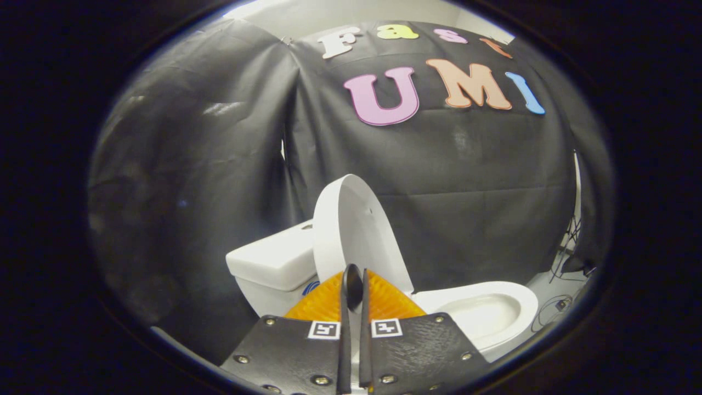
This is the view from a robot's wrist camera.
[request] What distance is the spot at <344, 114> from the camera at (centimeters)? Roughly is fine. Leave out the unit.
[reply] 66
[request] What distance is the tank at <271, 260> from the camera at (centimeters)? Roughly is fine. Leave out the unit.
[reply] 14
[request] What distance is the spot at <271, 151> from the camera at (centimeters)? Roughly is fine. Leave out the unit.
[reply] 53
